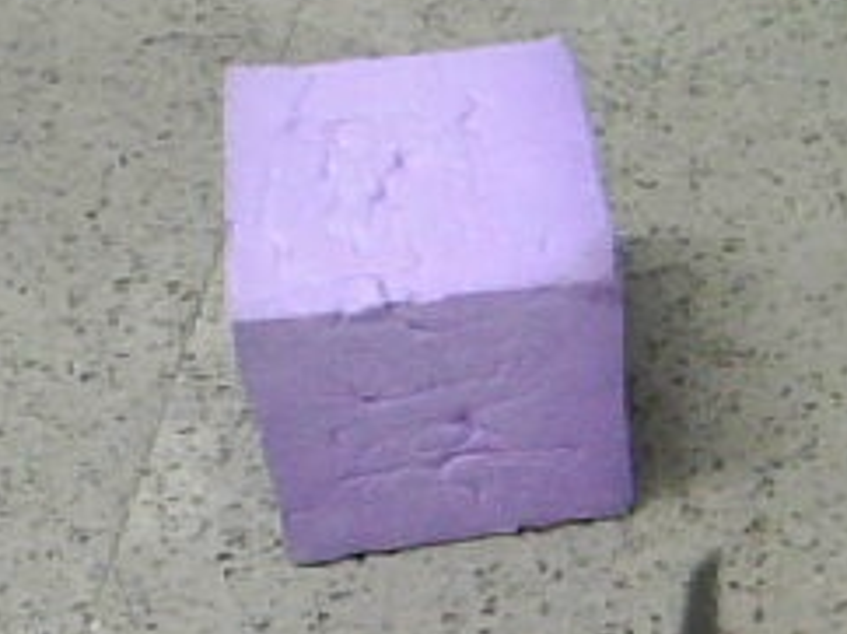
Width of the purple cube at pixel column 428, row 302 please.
5.7 cm.
